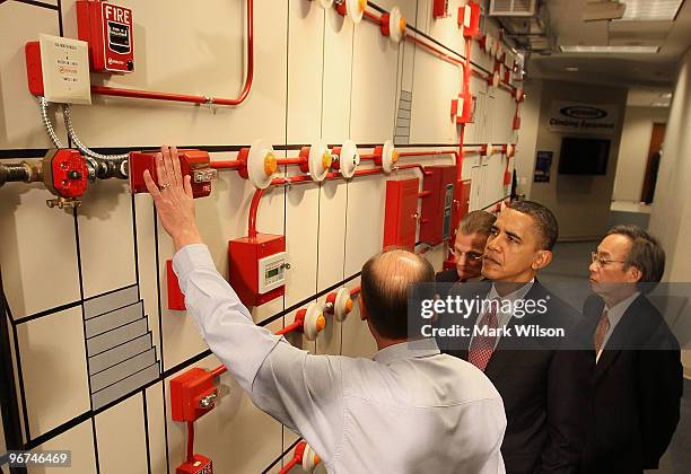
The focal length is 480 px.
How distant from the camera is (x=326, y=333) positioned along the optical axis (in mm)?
2209

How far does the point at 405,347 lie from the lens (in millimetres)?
1093

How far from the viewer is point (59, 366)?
3.38ft

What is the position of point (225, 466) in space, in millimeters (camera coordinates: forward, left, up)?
(1605, 399, -763)

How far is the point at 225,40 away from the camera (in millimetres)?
1363

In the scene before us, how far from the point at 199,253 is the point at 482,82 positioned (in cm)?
365

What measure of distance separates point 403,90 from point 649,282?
150 centimetres

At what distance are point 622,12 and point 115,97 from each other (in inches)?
181

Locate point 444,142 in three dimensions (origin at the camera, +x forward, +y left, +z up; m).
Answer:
(3.38, -0.69, 0.66)

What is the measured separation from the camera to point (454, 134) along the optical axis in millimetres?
3590

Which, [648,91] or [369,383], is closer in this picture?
[369,383]

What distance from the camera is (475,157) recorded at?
4312mm

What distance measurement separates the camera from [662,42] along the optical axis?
578 centimetres

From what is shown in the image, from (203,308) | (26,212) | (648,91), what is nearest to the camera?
(26,212)

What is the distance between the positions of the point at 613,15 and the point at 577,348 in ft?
13.2

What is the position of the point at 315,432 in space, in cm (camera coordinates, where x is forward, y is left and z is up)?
(107, 7, -43)

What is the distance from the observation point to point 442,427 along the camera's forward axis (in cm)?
102

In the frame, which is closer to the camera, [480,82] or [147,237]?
[147,237]

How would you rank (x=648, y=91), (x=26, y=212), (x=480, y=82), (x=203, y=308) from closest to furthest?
1. (x=26, y=212)
2. (x=203, y=308)
3. (x=480, y=82)
4. (x=648, y=91)

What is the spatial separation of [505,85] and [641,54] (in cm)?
308

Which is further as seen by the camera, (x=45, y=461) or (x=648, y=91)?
(x=648, y=91)

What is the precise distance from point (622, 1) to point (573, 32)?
54.2 inches

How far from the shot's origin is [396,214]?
8.57 feet
